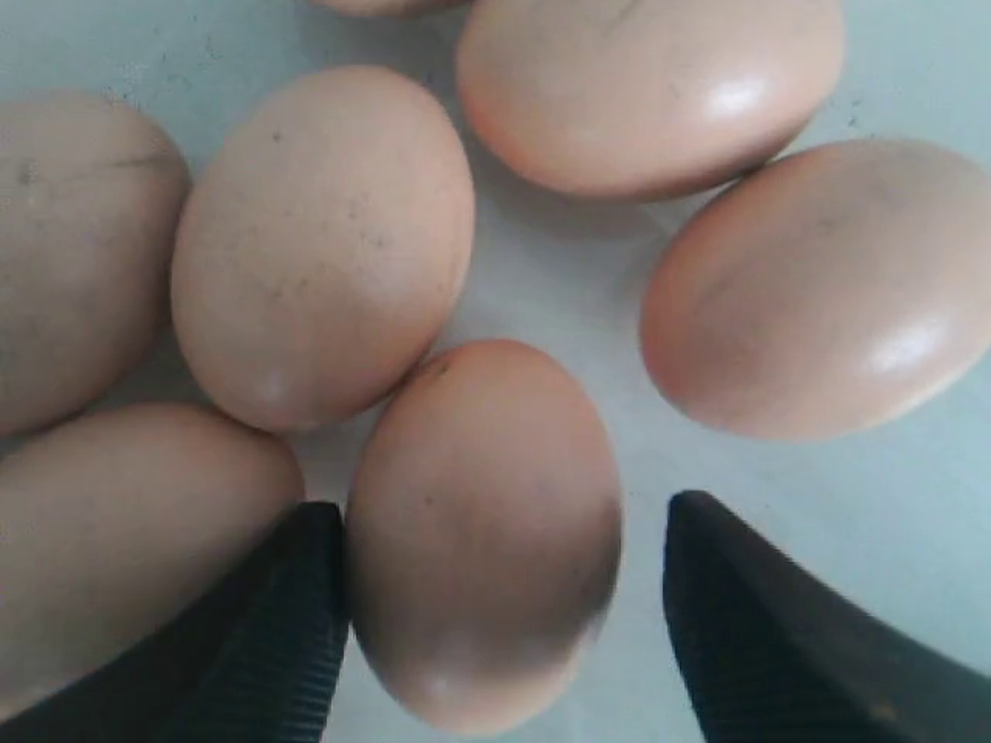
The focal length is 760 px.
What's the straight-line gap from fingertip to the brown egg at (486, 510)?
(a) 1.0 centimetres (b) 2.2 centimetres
(b) 2.2 centimetres
